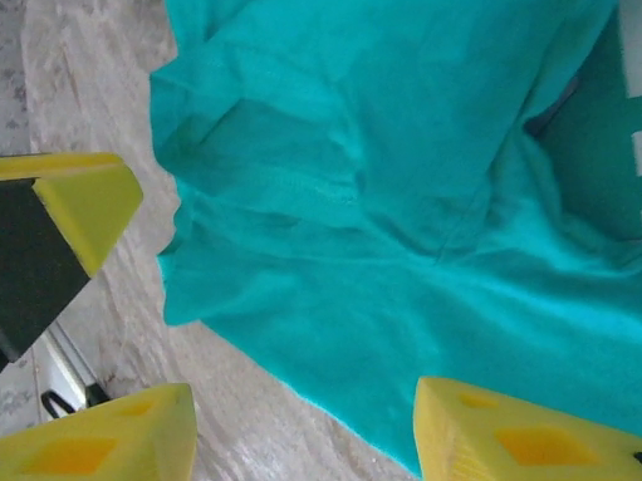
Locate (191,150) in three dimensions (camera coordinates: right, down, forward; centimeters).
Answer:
(-5.6, -3.9, 20.9)

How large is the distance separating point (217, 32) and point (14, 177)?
8.1 centimetres

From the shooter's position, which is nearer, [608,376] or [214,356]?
[608,376]

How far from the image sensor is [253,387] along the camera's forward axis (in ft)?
0.810

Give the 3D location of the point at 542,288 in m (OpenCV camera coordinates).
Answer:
(0.054, 0.012, 0.123)

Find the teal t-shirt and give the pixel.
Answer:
(398, 104)

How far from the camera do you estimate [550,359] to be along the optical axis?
128 mm

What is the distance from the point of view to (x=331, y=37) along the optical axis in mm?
135

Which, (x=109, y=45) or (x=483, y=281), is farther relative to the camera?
(x=109, y=45)

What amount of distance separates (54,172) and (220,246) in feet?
0.280

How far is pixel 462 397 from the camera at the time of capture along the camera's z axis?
0.083 metres

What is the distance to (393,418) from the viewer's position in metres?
0.169

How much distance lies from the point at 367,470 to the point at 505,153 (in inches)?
5.72

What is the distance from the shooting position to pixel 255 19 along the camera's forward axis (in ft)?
0.506

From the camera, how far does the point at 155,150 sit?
201 mm

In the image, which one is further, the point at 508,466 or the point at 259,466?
the point at 259,466

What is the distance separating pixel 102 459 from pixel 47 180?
0.105 metres

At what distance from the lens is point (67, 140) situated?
0.364 m
